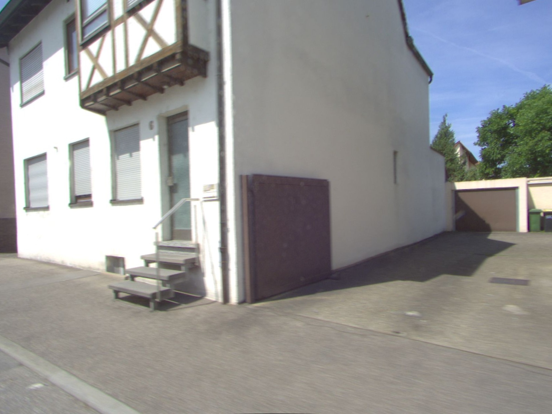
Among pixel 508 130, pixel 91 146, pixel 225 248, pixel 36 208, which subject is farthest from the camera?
pixel 508 130

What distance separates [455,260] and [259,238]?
6519 millimetres

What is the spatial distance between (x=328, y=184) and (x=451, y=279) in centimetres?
301

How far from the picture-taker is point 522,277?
267 inches

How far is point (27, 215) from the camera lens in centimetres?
997

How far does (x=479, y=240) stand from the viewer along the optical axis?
1363 centimetres

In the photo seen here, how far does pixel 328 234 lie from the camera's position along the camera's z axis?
21.7 ft

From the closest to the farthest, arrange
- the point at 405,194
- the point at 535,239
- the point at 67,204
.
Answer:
the point at 67,204 → the point at 405,194 → the point at 535,239

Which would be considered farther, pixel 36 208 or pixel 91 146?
pixel 36 208

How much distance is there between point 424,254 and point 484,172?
31.6m

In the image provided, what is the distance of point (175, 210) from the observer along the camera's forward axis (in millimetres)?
4923

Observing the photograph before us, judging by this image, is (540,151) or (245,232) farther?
(540,151)

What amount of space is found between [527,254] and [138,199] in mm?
10869

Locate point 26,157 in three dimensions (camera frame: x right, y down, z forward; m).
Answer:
(-7.33, -1.38, 9.92)

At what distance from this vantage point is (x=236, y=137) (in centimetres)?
493

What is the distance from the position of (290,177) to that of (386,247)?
5311 mm

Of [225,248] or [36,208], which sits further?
[36,208]

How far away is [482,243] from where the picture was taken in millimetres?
12894

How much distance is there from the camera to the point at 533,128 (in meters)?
29.5

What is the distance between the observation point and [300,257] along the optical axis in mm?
5877

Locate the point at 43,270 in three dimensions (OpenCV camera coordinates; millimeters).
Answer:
(-5224, 1381, 7562)

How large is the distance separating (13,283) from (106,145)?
3064 millimetres

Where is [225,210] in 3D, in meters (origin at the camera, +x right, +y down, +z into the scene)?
(-0.73, 0.05, 4.93)
